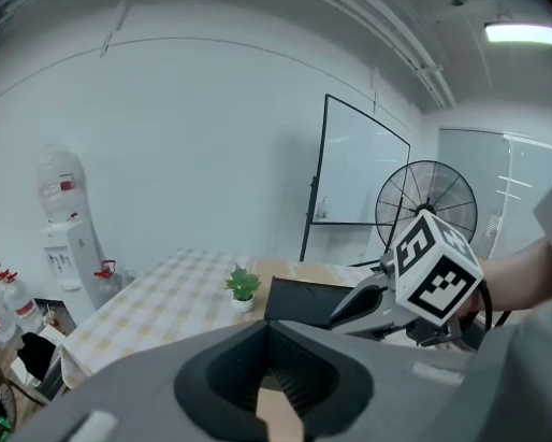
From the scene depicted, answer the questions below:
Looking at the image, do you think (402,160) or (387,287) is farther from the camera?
(402,160)

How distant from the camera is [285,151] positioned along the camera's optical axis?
1.18 m

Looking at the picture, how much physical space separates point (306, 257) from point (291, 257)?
0.528ft

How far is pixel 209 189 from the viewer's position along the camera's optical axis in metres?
1.04

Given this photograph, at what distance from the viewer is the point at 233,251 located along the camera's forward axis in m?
1.22

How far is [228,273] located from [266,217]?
2.514 feet

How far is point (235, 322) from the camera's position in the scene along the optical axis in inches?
13.24

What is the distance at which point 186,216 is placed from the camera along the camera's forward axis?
102.1 centimetres

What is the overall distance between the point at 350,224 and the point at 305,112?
94.4 cm

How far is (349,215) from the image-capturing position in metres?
1.21

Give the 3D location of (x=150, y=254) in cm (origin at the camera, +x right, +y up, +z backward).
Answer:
(-90.0, -22.2, -95.7)

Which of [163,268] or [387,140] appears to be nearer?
[163,268]

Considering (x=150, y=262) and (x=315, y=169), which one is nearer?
(x=150, y=262)

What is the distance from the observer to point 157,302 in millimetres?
339

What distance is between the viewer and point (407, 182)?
104.8 centimetres

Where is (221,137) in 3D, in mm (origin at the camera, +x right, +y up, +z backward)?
(-348, 562, -989)

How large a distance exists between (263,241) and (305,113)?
1.07 meters

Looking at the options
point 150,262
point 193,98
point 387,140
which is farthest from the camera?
point 387,140

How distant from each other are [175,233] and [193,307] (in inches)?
32.66

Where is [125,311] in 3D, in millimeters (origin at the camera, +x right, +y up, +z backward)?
(-390, -224, -277)

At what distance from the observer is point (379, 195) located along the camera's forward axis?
113.0 cm

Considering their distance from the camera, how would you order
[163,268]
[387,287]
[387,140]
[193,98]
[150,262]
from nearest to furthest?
1. [387,287]
2. [163,268]
3. [193,98]
4. [150,262]
5. [387,140]

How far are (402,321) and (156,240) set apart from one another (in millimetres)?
1282
